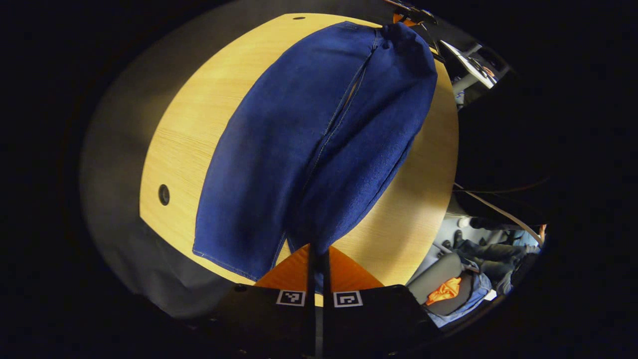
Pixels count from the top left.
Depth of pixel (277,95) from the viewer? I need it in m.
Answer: It's roughly 0.247 m from the lens.
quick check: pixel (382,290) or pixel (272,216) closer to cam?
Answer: That's pixel (382,290).
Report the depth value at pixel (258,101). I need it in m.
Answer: Estimated at 0.246 m.
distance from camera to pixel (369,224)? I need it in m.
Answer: 0.261 m or so.
